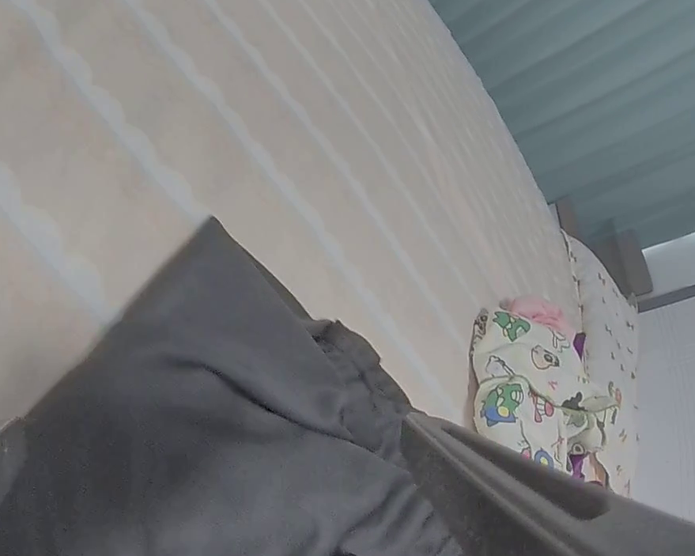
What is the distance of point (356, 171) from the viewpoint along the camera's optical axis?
367 mm

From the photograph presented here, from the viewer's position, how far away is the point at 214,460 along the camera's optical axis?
174 millimetres

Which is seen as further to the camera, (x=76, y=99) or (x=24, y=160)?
(x=76, y=99)

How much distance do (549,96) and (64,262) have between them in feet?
5.410

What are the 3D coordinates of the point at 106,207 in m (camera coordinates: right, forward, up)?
(-0.112, 0.168, 0.032)

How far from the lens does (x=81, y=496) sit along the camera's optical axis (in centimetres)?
12.5

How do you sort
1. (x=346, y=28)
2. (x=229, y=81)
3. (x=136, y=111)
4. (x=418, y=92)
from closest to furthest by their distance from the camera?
1. (x=136, y=111)
2. (x=229, y=81)
3. (x=346, y=28)
4. (x=418, y=92)

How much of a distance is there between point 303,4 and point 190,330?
15.05 inches

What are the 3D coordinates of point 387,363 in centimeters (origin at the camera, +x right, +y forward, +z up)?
(3.3, 33.3, -6.7)

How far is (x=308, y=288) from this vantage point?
275mm

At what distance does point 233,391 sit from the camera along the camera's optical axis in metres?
0.188

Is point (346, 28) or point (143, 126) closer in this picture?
point (143, 126)

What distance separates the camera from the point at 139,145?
0.190 meters

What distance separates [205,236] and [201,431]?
0.097 metres

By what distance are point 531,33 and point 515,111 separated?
0.291 metres

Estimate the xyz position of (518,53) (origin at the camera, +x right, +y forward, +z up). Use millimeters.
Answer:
(637, 1323, 739)

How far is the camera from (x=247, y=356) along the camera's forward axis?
0.197 metres

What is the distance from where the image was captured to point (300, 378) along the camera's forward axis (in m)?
0.217

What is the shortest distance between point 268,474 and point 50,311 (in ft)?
0.426

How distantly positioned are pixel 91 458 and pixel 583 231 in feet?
6.448

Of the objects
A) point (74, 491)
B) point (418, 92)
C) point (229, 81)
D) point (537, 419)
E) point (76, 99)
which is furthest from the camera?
point (418, 92)

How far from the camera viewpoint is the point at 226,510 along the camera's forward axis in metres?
0.174

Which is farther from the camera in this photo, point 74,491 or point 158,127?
point 158,127
